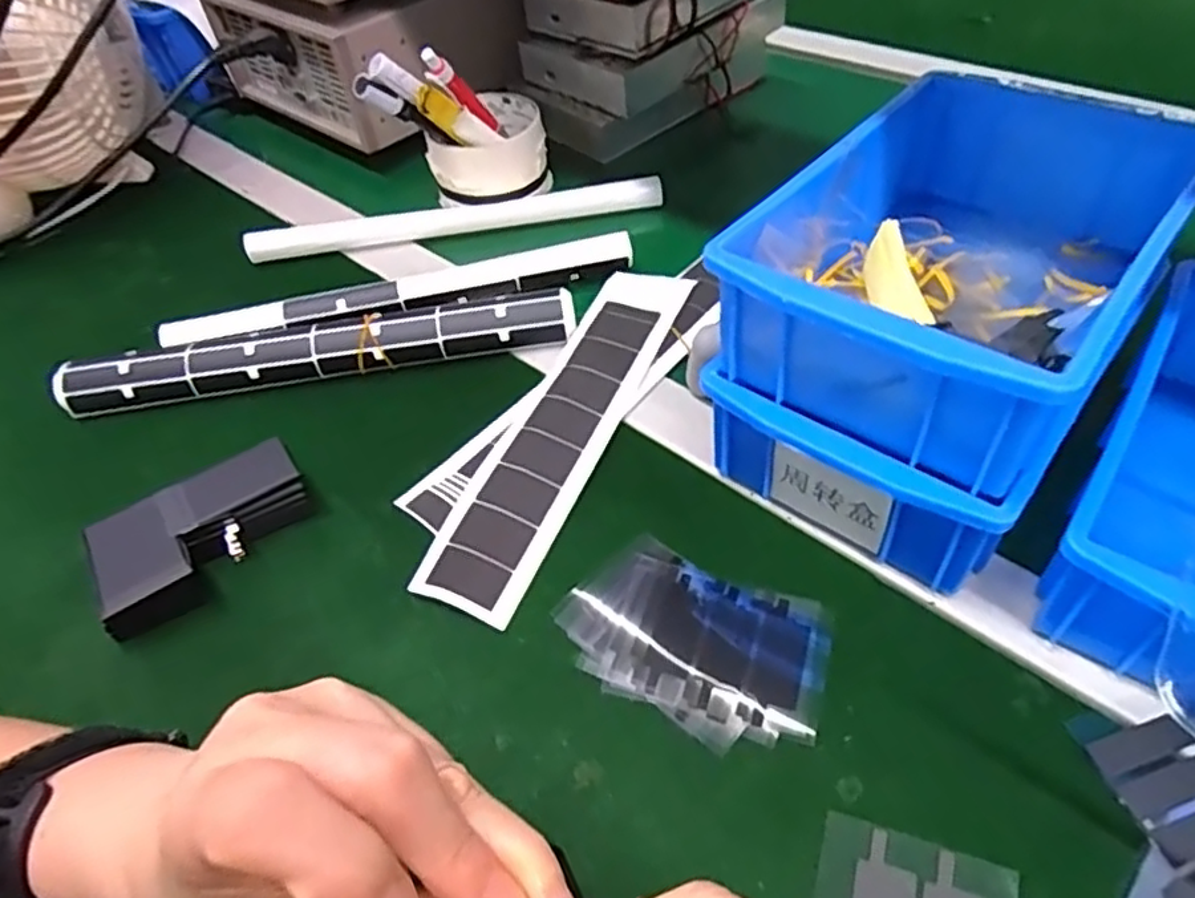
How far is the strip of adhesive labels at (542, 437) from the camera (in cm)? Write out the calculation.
Endpoints: (645, 275), (457, 609)
Real size ≈ 20.1 cm
Size in the image = √((645 − 457)² + (609 − 275)²) = 383 px
Focal length ≈ 770 px
Depth = focal length × real size ÷ size in the image = 770 × 20.1 ÷ 383 = 40.4 cm
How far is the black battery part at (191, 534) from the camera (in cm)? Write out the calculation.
Endpoints: (96, 592), (307, 484)
Real size ≈ 11.2 cm
Size in the image = √((307 − 96)² + (592 − 484)²) = 237 px
Depth = focal length × real size ÷ size in the image = 770 × 11.2 ÷ 237 = 36.4 cm
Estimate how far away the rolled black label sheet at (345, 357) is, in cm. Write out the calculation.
Endpoints: (52, 393), (572, 311)
Real size ≈ 30.4 cm
Size in the image = √((572 − 52)² + (393 − 311)²) = 526 px
Depth = focal length × real size ÷ size in the image = 770 × 30.4 ÷ 526 = 44.5 cm
